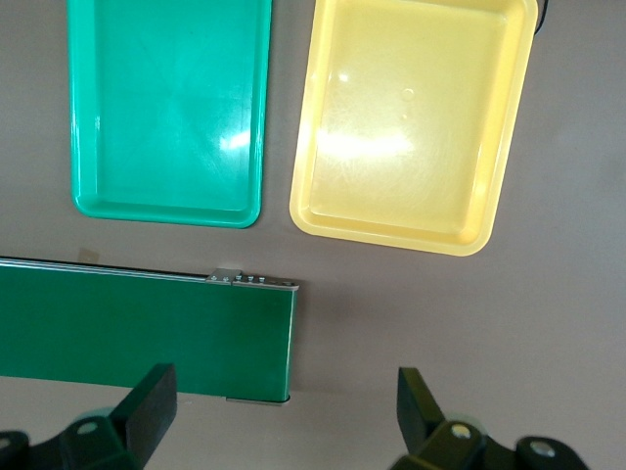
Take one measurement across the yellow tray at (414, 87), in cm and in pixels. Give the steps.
Real span ≈ 26.2 cm
Opposite edges: (304, 101), (511, 129)
Span in pixels = sqrt((511 - 304)^2 + (129 - 101)^2) = 209 px
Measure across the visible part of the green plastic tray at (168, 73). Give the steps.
Real span ≈ 25.3 cm
Opposite edges: (70, 114), (264, 114)
Span in pixels = 264 - 70 = 194 px
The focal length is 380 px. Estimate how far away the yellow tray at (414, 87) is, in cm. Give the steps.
Depth = focal length * real span / span in pixels = 380 * 26.2 / 209 = 47.6 cm
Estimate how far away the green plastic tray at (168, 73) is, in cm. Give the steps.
Depth = focal length * real span / span in pixels = 380 * 25.3 / 194 = 49.6 cm
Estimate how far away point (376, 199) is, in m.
0.513
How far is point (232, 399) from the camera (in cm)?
49.3
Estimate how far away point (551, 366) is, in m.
0.544
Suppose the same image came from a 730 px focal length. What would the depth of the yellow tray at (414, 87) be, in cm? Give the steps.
Depth = focal length * real span / span in pixels = 730 * 26.2 / 209 = 91.5 cm
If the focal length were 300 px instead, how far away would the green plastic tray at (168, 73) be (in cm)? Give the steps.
Depth = focal length * real span / span in pixels = 300 * 25.3 / 194 = 39.1 cm
